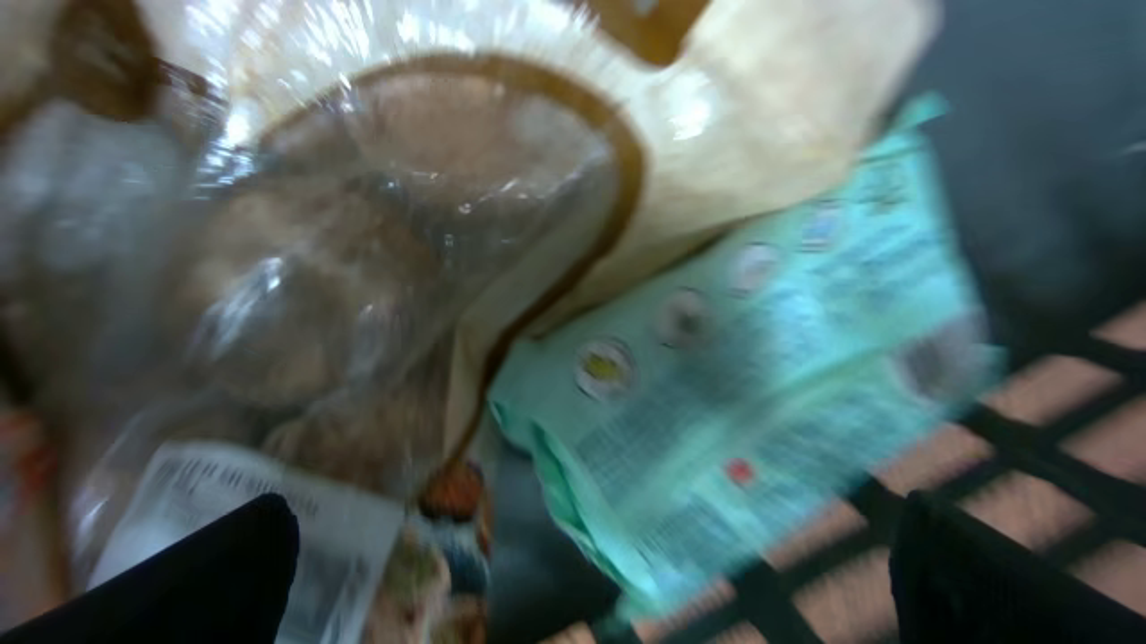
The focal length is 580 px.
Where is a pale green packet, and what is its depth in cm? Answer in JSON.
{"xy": [709, 405], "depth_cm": 13.0}
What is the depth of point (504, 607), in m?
0.15
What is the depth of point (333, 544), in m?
0.11
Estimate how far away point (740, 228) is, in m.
0.12
